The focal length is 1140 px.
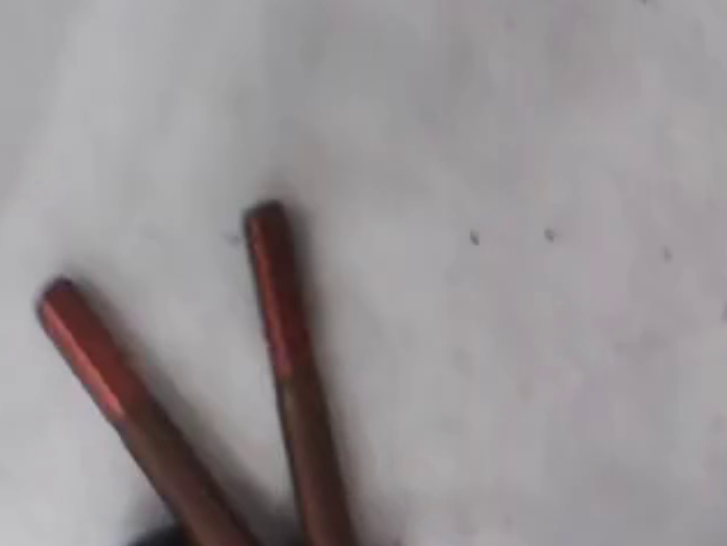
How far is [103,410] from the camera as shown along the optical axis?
21.9 centimetres

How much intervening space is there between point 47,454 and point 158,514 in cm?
2.7

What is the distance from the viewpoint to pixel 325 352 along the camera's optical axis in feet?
0.730

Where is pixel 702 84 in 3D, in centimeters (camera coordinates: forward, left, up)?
(21.4, -6.0, 3.4)

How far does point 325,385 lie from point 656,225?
2.67 inches

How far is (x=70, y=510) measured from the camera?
0.232m

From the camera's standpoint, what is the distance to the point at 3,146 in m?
0.228

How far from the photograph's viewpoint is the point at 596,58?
0.215 metres

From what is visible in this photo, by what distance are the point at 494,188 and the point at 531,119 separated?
0.047 feet

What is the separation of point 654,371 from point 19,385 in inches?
4.94

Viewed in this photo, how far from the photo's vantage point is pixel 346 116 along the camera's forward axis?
0.722ft

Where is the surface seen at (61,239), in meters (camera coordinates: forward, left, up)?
(0.228, 0.061, 0.007)

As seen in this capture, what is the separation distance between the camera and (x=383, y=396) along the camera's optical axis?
0.728 feet

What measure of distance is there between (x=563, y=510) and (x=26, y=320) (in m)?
0.113

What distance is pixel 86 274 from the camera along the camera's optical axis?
0.228 m

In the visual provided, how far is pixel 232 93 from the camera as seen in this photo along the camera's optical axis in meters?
0.223

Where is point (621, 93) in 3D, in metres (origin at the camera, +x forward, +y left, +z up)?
(0.215, -0.046, 0.032)

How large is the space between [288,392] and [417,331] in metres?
0.028
